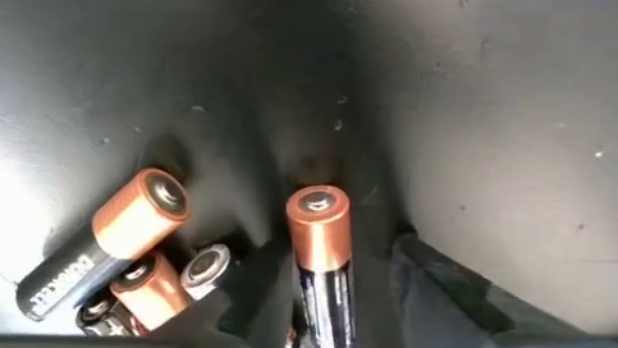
Need depth of point x=223, y=195 from the camera. Use mm.
Answer: 92 mm.
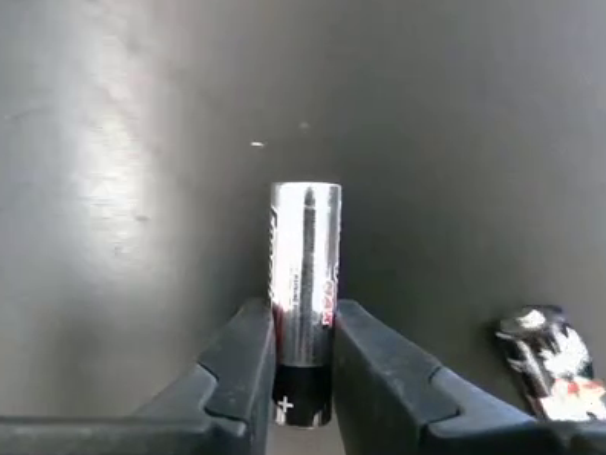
Need depth of point x=265, y=54 from the camera. Use mm.
Answer: 102 mm.
